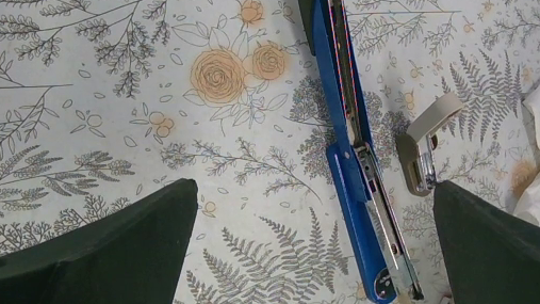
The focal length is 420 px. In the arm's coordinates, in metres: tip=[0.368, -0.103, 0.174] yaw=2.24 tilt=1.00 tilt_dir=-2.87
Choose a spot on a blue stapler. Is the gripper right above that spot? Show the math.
Blue stapler: pixel (386, 267)
Going straight down, the gripper lands at: (195, 163)
Gap right in the picture ≈ 0.158 m
Gap up in the picture ≈ -0.093 m
Picture right, in the arm's axes = (cos(yaw), sin(yaw)) = (cos(2.24), sin(2.24)) = (-0.620, 0.784)
Picture up, in the arm's axes = (-sin(yaw), cos(yaw)) = (-0.784, -0.620)
Move = gap right · picture right + gap up · picture up = 0.158 · (-0.620, 0.784) + (-0.093) · (-0.784, -0.620) = (-0.025, 0.182) m
New position = tip + move = (0.368, -0.103) + (-0.025, 0.182) = (0.343, 0.079) m
Length of the move = √((-0.025)² + 0.182²) = 0.184 m
Lined up (within 0.02 m)? 0.184 ≥ 0.02, so no
